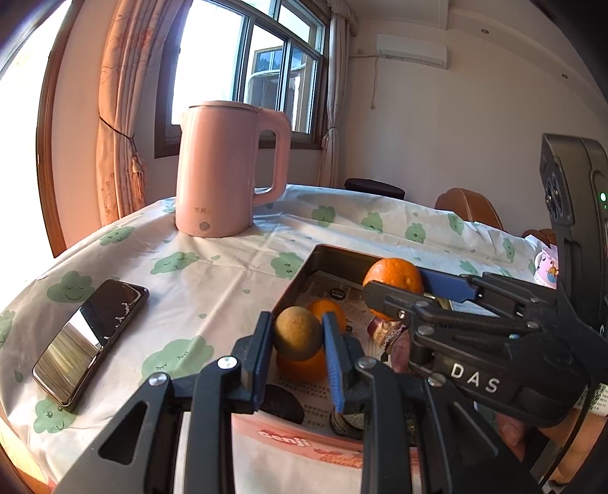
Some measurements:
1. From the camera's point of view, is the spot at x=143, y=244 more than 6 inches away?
yes
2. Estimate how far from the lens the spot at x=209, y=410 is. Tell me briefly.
Roughly 2.1 inches from the viewpoint.
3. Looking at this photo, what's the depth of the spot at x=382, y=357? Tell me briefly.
7.0 inches from the camera.
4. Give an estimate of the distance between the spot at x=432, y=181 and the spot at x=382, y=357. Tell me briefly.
That's roughly 101.1 inches.
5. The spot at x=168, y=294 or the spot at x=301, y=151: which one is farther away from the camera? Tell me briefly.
The spot at x=301, y=151.
